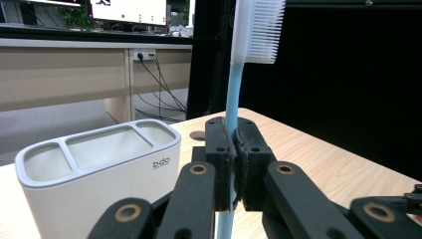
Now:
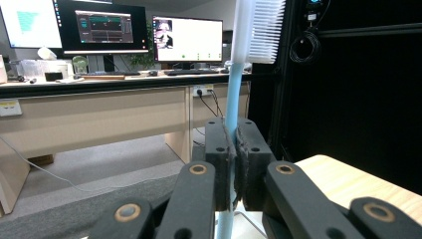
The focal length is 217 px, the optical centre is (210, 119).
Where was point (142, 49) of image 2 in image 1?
[73, 2]
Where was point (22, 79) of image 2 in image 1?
out of view
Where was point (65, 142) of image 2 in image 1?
out of view
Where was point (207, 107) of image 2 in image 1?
[149, 72]
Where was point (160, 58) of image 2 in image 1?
[95, 15]
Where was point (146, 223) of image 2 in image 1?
on the gripper
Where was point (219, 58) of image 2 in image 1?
[163, 22]
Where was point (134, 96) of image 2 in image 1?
[63, 54]
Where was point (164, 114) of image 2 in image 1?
[101, 77]
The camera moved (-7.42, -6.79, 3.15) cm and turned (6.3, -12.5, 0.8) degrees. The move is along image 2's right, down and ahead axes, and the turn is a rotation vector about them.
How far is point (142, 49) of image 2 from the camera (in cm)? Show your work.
Same point in image 1: (73, 2)
Lens distortion: small
Corrected for the turn = (73, 2) rotated by (-6.3, 12.5, -0.8) degrees = (135, 42)
Disparity in x = 135 - 142 = -7 px, too small to triangulate
Depth: about 180.5 cm
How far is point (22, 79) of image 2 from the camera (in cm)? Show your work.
Same point in image 1: out of view, so can't triangulate
Depth: about 132.2 cm
